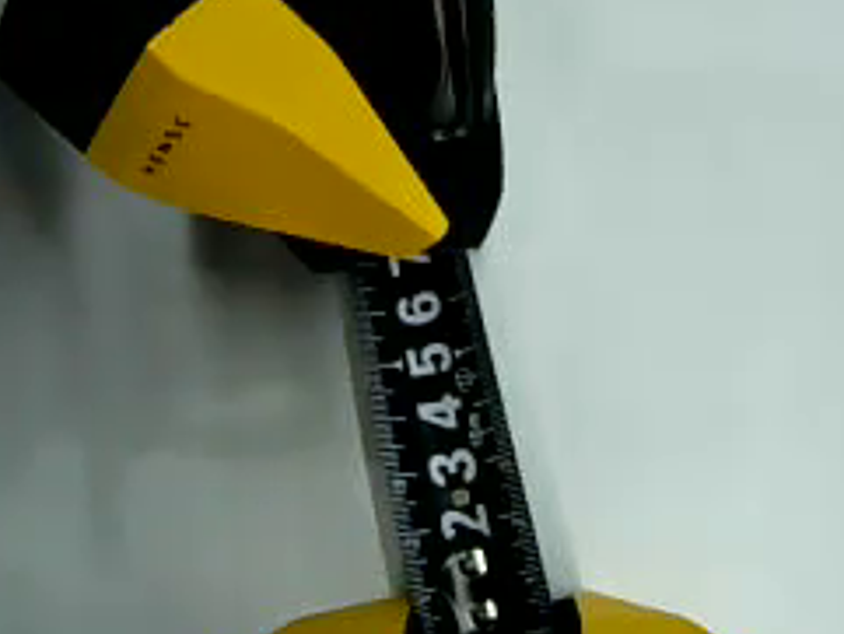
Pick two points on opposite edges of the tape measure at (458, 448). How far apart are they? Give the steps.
Physical size ≈ 2.3 cm
Edges: (373, 469), (509, 436)
Size in pixels = √((509 − 373)² + (469 − 436)²) = 140 px
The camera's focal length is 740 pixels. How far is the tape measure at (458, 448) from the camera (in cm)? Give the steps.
Depth = focal length × physical size ÷ size in pixels = 740 × 2.3 ÷ 140 = 12.2 cm
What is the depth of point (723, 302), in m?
0.149
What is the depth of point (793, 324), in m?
0.147
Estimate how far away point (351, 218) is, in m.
0.106
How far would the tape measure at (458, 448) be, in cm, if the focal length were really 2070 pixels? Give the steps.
Depth = focal length × physical size ÷ size in pixels = 2070 × 2.3 ÷ 140 = 34.0 cm
